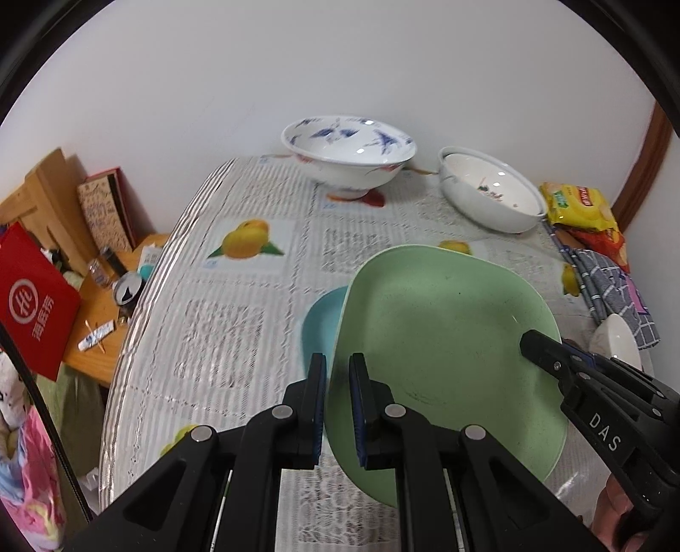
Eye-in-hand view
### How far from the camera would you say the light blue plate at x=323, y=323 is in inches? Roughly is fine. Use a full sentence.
In this image, the depth of the light blue plate at x=323, y=323 is roughly 8 inches.

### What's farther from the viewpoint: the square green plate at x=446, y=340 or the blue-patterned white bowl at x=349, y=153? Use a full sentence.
Given the square green plate at x=446, y=340 and the blue-patterned white bowl at x=349, y=153, the farther one from the lens is the blue-patterned white bowl.

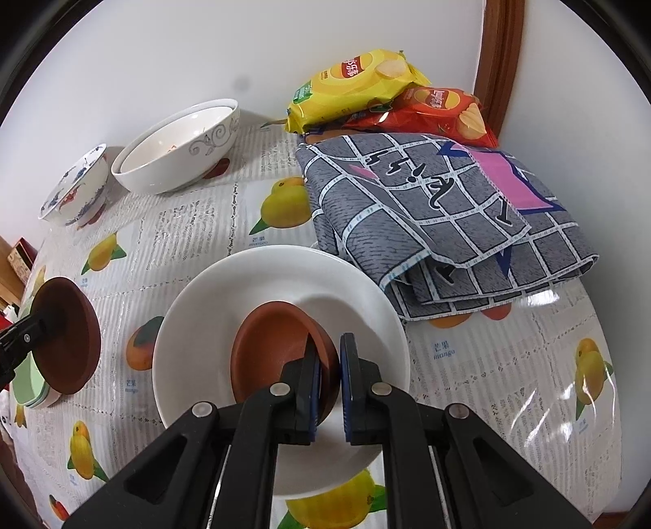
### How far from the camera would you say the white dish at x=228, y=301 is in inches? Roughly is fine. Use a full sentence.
In this image, the depth of the white dish at x=228, y=301 is roughly 5 inches.

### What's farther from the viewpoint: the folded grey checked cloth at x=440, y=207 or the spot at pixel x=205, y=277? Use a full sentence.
Given the folded grey checked cloth at x=440, y=207 and the spot at pixel x=205, y=277, the farther one from the lens is the folded grey checked cloth at x=440, y=207.

